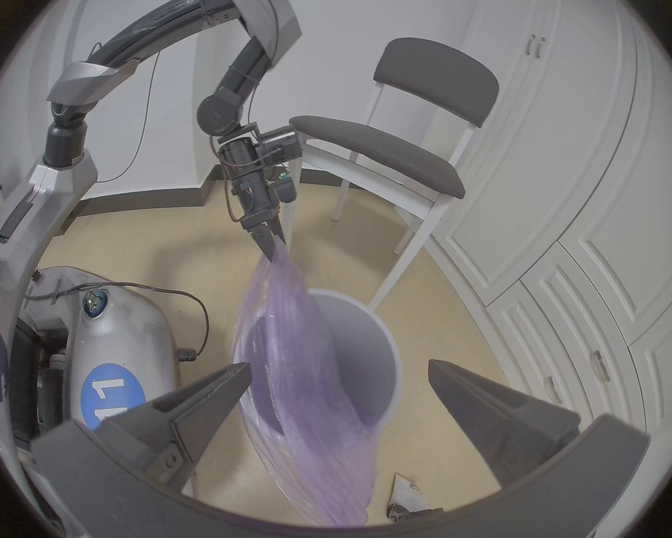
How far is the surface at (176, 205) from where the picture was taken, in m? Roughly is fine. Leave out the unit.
0.69
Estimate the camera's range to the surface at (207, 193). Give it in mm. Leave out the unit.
784
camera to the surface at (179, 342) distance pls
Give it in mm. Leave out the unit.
386
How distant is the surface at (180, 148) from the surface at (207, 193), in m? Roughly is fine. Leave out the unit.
0.26
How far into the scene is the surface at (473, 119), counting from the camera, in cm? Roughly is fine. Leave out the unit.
42
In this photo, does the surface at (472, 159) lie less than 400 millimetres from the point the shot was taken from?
no
